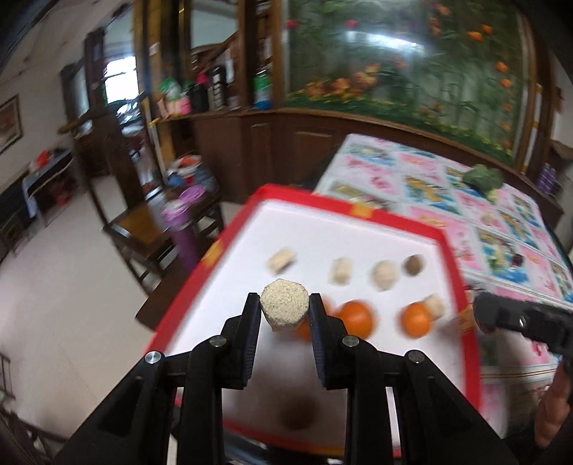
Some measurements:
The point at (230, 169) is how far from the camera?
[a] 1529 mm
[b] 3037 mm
a
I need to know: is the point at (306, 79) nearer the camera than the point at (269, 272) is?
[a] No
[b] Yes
a
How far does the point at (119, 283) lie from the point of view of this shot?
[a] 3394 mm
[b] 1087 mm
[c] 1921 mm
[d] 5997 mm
b
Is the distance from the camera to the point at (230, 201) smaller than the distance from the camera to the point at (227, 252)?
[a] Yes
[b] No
b
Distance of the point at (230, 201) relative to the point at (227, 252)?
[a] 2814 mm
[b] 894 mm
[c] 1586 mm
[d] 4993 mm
c
